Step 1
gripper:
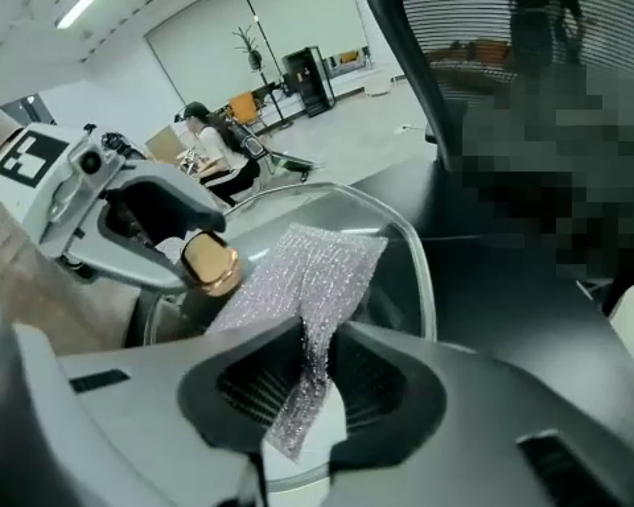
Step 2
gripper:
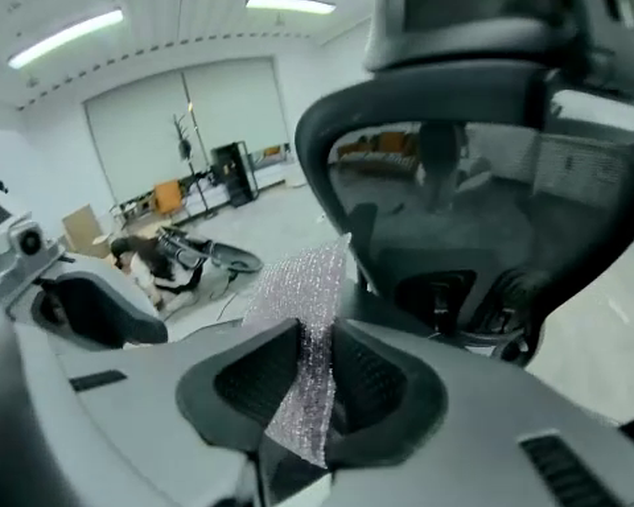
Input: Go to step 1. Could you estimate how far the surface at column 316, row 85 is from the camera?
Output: ~2.41 m
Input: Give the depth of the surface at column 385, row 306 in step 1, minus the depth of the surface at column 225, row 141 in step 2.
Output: -2.87 m
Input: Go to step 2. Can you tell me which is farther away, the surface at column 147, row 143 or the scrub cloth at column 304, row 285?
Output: the surface at column 147, row 143
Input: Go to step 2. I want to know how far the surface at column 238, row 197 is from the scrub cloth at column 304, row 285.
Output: ~3.45 m
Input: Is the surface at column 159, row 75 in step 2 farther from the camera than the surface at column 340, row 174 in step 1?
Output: yes
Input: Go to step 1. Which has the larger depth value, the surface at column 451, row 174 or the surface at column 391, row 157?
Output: the surface at column 391, row 157
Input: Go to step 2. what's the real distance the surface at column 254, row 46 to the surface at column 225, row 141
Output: ~1.81 m
